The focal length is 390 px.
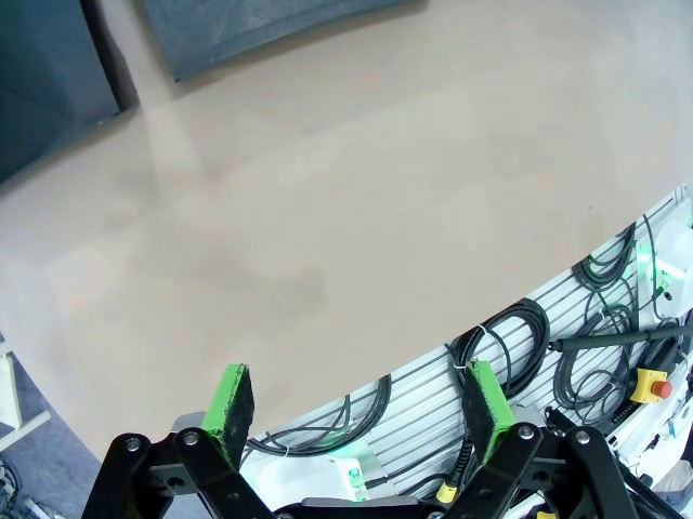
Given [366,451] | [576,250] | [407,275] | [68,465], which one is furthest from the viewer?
[68,465]

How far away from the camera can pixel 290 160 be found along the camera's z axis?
29.1 centimetres

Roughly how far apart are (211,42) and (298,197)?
13.6 cm

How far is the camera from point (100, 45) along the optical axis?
22.8 centimetres

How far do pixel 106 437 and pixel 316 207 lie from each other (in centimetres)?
31.1

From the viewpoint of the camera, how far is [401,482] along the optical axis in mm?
599

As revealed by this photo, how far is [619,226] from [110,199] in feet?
1.728

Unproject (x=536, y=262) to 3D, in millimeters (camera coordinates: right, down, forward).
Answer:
(194, -2, 369)

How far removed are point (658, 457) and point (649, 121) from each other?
3.151 ft

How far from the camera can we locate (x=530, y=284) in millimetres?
375

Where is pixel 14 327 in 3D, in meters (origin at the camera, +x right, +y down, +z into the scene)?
(-0.310, 0.059, 0.267)

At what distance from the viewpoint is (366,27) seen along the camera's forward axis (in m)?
0.273

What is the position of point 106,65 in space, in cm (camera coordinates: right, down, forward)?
(-18.5, -15.3, 23.4)

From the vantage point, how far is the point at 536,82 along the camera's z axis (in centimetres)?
31.8

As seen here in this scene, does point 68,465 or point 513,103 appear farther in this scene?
point 68,465

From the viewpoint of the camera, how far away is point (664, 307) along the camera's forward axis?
0.611m

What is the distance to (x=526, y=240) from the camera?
14.12 inches

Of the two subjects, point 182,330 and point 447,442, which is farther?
point 447,442

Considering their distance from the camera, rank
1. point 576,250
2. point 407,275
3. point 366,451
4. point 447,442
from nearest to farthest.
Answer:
point 407,275, point 576,250, point 366,451, point 447,442

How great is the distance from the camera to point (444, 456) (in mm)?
602

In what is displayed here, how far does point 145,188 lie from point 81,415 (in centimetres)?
23.8

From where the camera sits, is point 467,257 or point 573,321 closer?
point 467,257

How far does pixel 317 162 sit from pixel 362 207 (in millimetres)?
51
